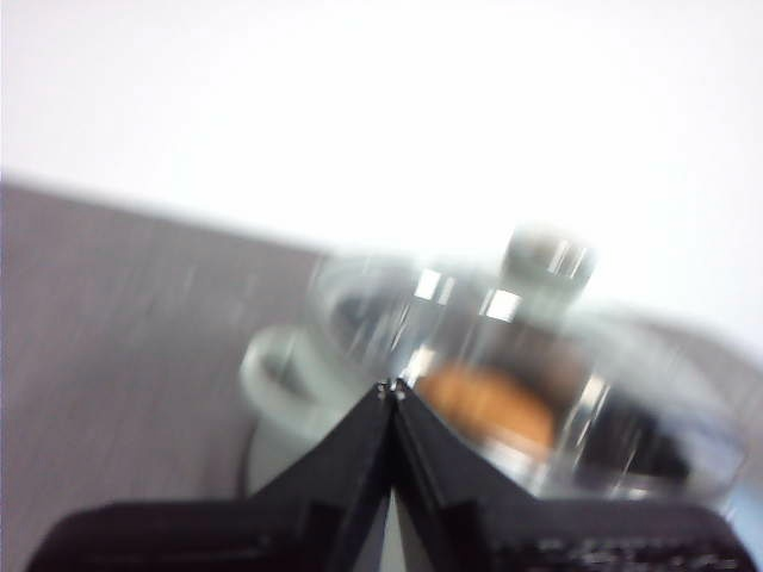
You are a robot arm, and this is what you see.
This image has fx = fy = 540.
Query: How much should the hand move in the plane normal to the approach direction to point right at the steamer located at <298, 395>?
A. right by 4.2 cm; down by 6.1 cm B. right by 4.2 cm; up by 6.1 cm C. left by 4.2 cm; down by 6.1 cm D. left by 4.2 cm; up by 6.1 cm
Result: C. left by 4.2 cm; down by 6.1 cm
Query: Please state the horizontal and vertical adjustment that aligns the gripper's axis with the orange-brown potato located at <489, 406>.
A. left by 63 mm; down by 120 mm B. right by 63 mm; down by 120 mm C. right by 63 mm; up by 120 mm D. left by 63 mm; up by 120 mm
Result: B. right by 63 mm; down by 120 mm
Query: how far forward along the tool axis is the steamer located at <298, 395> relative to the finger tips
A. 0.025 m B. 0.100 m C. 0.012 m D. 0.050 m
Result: B. 0.100 m
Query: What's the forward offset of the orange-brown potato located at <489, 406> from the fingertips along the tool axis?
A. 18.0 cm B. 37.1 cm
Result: A. 18.0 cm
